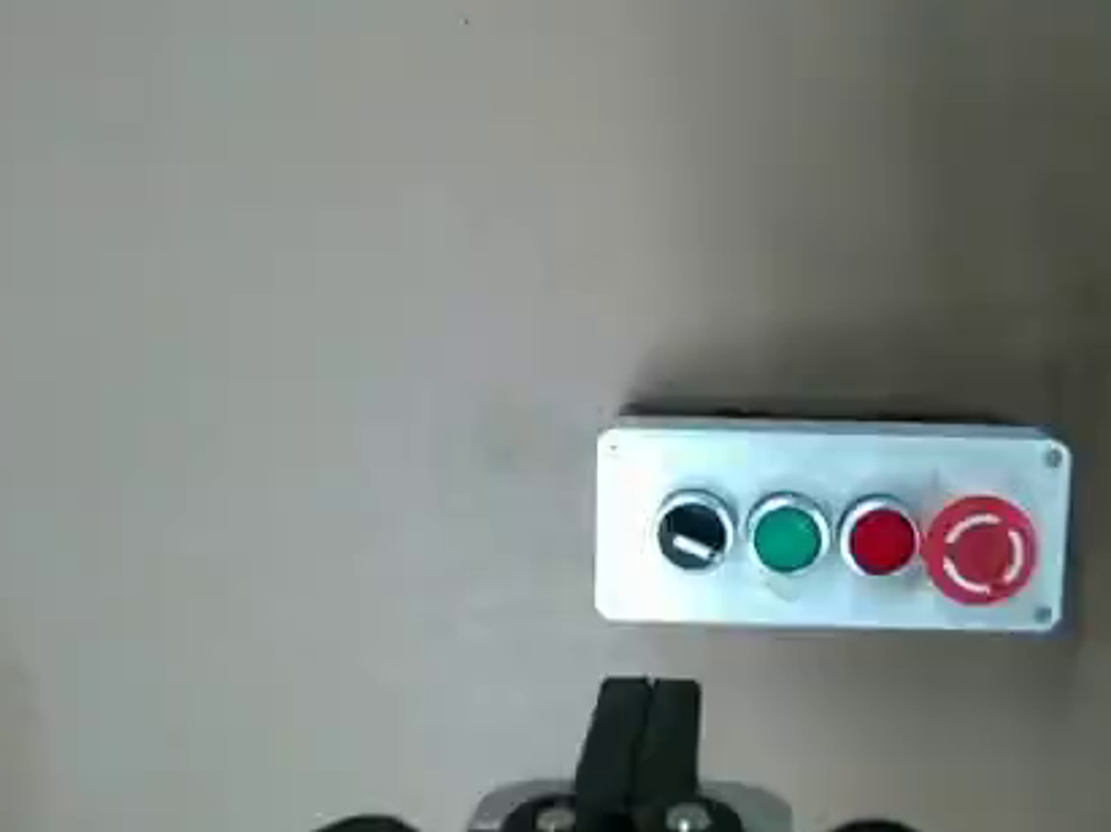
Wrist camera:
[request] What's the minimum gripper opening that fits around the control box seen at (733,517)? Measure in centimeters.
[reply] Approx. 7.3 cm.
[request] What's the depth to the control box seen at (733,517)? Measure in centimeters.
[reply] Approx. 37.7 cm.
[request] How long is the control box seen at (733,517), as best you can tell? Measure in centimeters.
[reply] Approx. 16.9 cm.
